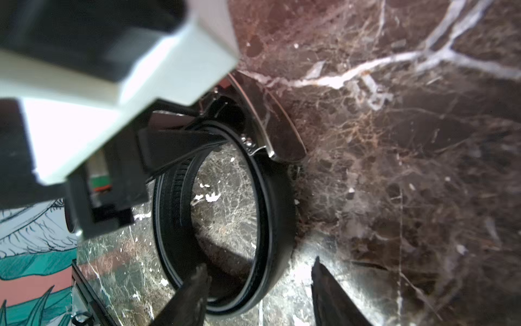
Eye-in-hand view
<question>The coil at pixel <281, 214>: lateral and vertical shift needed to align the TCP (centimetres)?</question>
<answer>Move 1.4 centimetres right and 1.3 centimetres up.</answer>
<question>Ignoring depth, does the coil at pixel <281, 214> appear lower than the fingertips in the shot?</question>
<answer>No.</answer>
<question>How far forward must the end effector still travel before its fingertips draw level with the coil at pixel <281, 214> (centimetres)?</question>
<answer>About 2.6 centimetres along the axis.</answer>
